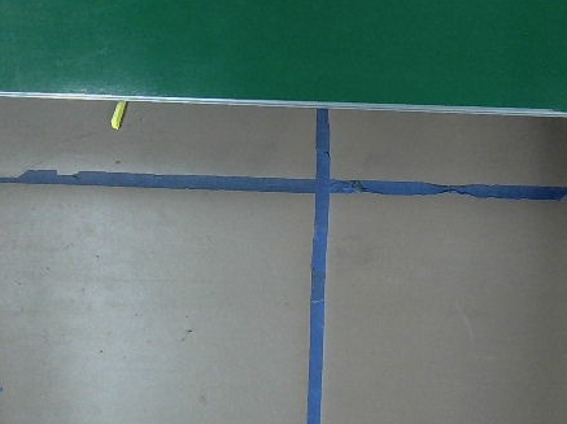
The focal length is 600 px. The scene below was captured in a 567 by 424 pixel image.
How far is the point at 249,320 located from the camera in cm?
44.7

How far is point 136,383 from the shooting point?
457 millimetres

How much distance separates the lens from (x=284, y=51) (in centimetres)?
35.9

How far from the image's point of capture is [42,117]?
0.450 metres

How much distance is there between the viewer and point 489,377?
43.5 centimetres

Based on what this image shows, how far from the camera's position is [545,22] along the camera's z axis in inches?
13.58

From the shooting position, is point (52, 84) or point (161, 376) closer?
point (52, 84)

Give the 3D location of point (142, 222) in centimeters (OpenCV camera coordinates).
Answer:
(-10.3, 0.8, 44.9)

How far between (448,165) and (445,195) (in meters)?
0.022

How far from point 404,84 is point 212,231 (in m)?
0.178

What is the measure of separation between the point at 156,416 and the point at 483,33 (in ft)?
1.161

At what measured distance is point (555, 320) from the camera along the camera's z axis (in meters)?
0.428

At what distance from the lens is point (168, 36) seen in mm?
365

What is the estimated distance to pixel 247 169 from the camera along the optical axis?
17.32 inches

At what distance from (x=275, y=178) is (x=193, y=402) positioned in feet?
0.590

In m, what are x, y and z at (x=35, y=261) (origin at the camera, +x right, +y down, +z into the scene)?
(-0.181, 0.037, 0.457)

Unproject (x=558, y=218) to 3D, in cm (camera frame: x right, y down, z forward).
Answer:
(20.1, 0.5, 42.3)

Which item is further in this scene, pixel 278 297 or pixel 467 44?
pixel 278 297

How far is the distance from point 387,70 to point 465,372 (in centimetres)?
23.3

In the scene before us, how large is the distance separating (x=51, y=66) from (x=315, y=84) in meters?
0.157

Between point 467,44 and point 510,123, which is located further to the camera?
point 510,123
